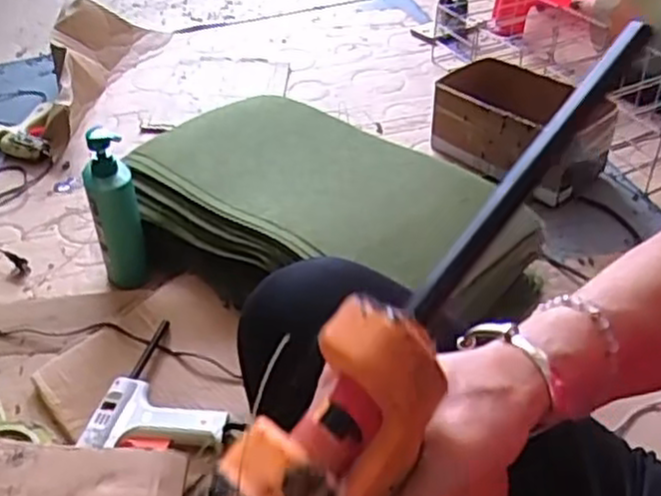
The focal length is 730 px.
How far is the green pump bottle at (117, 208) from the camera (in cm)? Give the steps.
Edges: (94, 126), (134, 288)
True span: about 24.2 cm
Apparent span = sqrt((134 - 94)^2 + (288 - 126)^2) = 167 px
Distance from the camera = focal length * true span / apparent span = 730 * 24.2 / 167 = 105.8 cm
